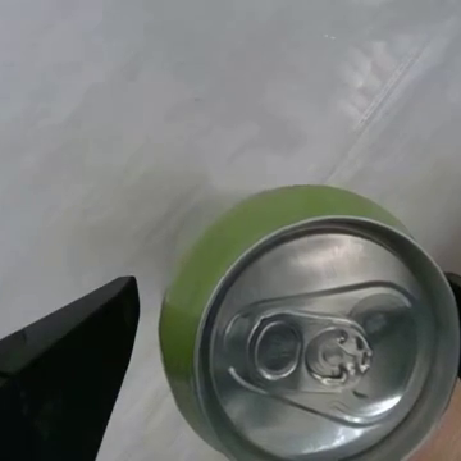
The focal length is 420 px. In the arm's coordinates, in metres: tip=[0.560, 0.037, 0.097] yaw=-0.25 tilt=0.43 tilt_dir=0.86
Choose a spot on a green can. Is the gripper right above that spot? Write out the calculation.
Green can: at (310, 339)
Going straight down, the gripper lands at: (285, 302)
Offset right in the image ≈ -0.002 m
Offset up in the image ≈ -0.004 m
Image right, in the arm's axes = (cos(yaw), sin(yaw)) = (cos(-0.25), sin(-0.25)) = (0.969, -0.247)
Image up, in the arm's axes = (-sin(yaw), cos(yaw)) = (0.247, 0.969)
Move = offset right × image right + offset up × image up = -0.002 × (0.969, -0.247) + (-0.004) × (0.247, 0.969) = (-0.003, -0.003) m
Target = tip + move = (0.560, 0.037) + (-0.003, -0.003) = (0.557, 0.034) m
Distance to move = √((-0.003)² + (-0.003)²) = 0.004 m
Lined up (within 0.02 m)? 0.004 < 0.02, so yes
